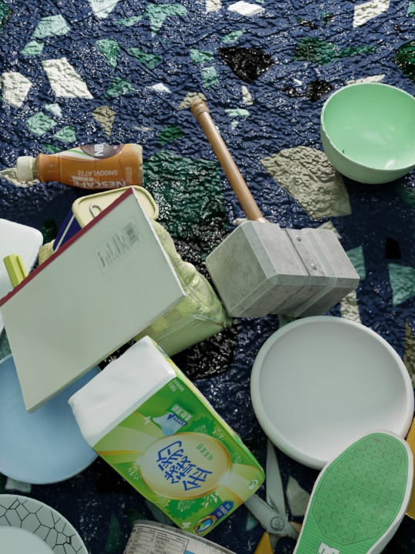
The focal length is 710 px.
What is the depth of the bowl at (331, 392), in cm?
78.9
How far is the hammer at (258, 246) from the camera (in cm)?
86.9
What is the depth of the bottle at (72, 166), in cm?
94.2
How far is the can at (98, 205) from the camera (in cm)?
85.3
